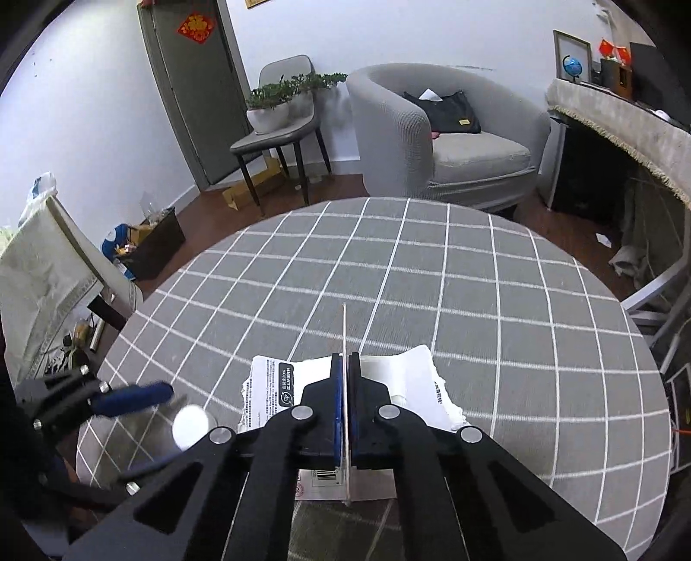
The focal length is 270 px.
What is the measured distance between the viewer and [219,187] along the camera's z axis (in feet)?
6.53

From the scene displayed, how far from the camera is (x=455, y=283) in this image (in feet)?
0.57

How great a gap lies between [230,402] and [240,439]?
87 millimetres

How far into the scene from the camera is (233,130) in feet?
6.70

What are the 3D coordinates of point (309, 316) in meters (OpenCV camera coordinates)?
(-0.024, 0.017, 0.178)

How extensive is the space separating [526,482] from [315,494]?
8.8 cm

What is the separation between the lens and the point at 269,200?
1536 mm

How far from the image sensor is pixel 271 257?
230mm

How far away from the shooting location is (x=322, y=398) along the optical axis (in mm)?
88

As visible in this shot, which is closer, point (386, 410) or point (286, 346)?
point (386, 410)

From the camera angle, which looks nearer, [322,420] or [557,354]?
[322,420]

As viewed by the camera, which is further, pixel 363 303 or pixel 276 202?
pixel 276 202

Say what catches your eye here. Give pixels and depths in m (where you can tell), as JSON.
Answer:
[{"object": "grey armchair", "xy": [454, 143], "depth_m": 0.788}, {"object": "cap", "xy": [191, 427], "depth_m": 0.122}, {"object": "white printed paper wrapper", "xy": [277, 389], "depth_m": 0.121}, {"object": "cloth-covered desk", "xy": [626, 125]}]

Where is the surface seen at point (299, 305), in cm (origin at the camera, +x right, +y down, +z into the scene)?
(-3.3, 1.0, 18.7)

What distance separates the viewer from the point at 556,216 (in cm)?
100.5

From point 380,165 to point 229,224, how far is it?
100.0cm

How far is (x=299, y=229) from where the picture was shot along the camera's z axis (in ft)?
0.82

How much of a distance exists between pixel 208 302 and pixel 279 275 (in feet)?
0.22
